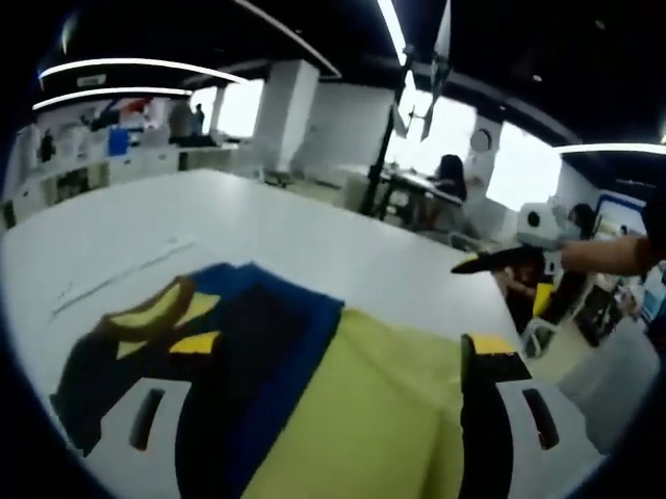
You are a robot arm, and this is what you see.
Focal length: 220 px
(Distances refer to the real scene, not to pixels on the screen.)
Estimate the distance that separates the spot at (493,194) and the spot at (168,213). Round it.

Around 479 cm, point to point.

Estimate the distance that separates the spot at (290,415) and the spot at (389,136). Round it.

Around 87 cm, point to point.

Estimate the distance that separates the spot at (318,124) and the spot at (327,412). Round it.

Around 485 cm, point to point.

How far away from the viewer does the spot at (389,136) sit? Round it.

The camera is 77 cm from the spot at (389,136).

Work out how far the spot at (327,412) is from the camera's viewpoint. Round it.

About 14 cm.

